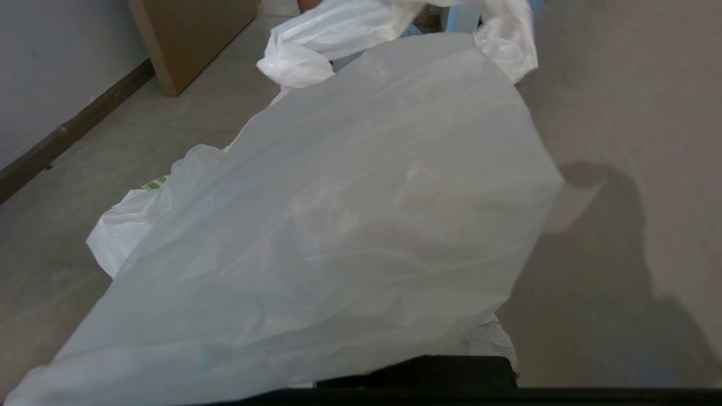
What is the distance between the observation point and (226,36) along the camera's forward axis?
1825 mm

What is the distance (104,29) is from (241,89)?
517 mm

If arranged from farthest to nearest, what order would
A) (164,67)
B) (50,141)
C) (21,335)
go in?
(164,67)
(50,141)
(21,335)

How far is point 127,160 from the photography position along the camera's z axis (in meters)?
1.197

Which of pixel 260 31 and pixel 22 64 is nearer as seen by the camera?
pixel 22 64

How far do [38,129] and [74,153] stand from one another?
0.112 metres

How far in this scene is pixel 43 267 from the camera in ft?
2.938

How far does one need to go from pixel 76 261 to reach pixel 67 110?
633 mm

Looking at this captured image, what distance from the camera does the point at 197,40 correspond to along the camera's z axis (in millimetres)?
1579

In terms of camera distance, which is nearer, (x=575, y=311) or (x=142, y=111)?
(x=575, y=311)

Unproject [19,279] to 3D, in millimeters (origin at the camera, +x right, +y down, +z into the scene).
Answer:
(-819, 178, 871)

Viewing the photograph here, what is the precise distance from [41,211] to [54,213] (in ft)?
0.129

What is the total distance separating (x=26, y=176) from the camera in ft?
3.631

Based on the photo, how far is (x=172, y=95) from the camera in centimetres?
149.1

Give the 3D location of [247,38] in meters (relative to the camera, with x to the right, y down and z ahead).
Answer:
(-0.607, -0.887, 1.933)

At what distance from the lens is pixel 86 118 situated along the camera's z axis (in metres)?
1.293

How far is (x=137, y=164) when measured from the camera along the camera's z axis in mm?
1178
